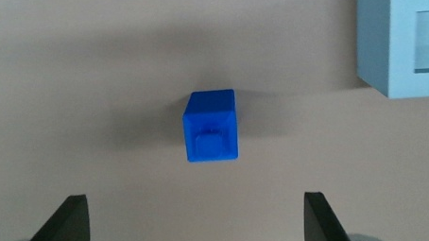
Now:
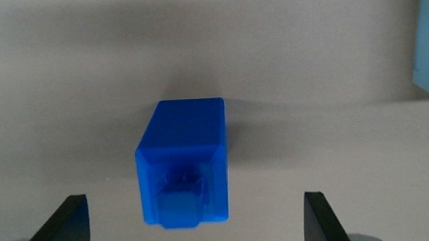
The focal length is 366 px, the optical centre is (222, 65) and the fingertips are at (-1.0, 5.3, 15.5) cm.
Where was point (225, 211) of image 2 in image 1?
[235, 151]
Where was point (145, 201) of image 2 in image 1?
[189, 146]
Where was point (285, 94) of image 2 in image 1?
[275, 86]
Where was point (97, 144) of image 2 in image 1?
[152, 120]
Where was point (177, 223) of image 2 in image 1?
[208, 156]
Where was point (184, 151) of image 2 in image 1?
[212, 115]
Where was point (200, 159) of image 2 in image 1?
[220, 121]
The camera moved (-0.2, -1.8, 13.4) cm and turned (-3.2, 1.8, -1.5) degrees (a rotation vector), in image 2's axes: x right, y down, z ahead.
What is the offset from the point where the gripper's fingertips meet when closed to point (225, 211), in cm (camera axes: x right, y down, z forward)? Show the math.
Same point in image 1: (235, 151)
Lens distortion: small
With the camera's turn undone = (235, 151) rotated by (3.2, -1.8, 1.5) degrees = (221, 130)
Parallax in y = 130 - 211 = -81 px
Pixels from centre = 130 - 65 = 65 px
Depth = (focal length * move down - pixels from centre * move ahead) / parallax = (366 * (-1.8) - 65 * 13.4) / (-81) = (-658.8 - 871) / (-81) = -1529.8 / (-81) = 18.9 cm
Right of the camera = (x - centre x) * depth / focal length = (225 - 222) * 18.9 / 366 = 0.2 cm
Down from the camera = (y - centre y) * depth / focal length = (211 - 65) * 18.9 / 366 = 7.5 cm
From the fingertips = (right, down, depth) - fingertips = (0.2, 7.5, 18.9) - (-1.0, 5.3, 15.5) = (1.2, 2.2, 3.4) cm
Between the fingers? no
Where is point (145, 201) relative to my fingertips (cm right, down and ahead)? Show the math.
Same point in image 1: (189, 146)
Lens distortion: small
With the camera's turn undone = (189, 146) rotated by (3.2, -1.8, 1.5) degrees = (176, 124)
Parallax in y = 124 - 201 = -77 px
Pixels from centre = 124 - 65 = 59 px
Depth = (focal length * move down - pixels from centre * move ahead) / parallax = (366 * (-1.8) - 59 * 13.4) / (-77) = (-658.8 - 790.6) / (-77) = -1449.4 / (-77) = 18.8 cm
Right of the camera = (x - centre x) * depth / focal length = (145 - 222) * 18.8 / 366 = -4.0 cm
Down from the camera = (y - centre y) * depth / focal length = (201 - 65) * 18.8 / 366 = 7.0 cm
From the fingertips = (right, down, depth) - fingertips = (-4.0, 7.0, 18.8) - (-1.0, 5.3, 15.5) = (-3.0, 1.7, 3.3) cm
Between the fingers? no
